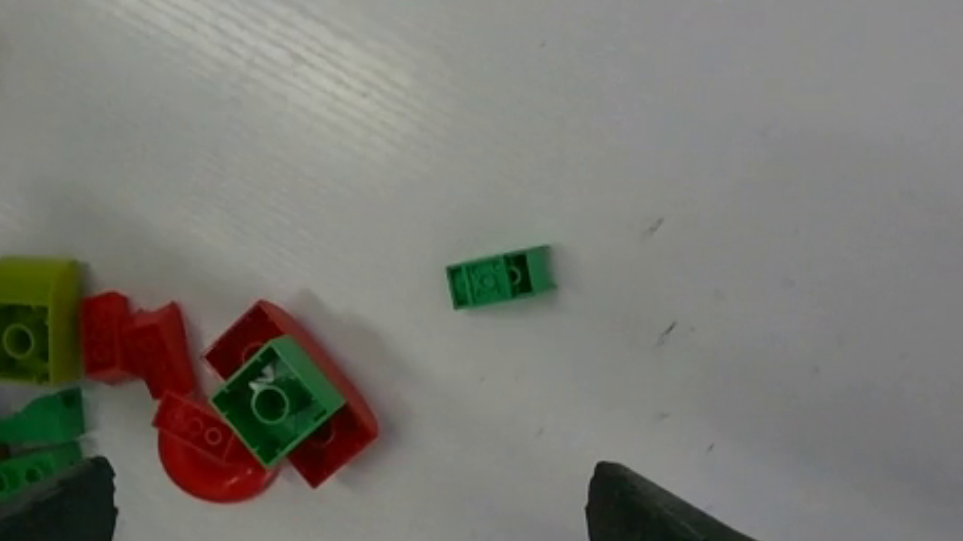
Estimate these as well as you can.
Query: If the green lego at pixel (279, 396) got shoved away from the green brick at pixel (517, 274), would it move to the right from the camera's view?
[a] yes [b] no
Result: b
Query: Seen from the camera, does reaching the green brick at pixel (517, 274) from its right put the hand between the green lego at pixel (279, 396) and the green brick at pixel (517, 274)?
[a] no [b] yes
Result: a
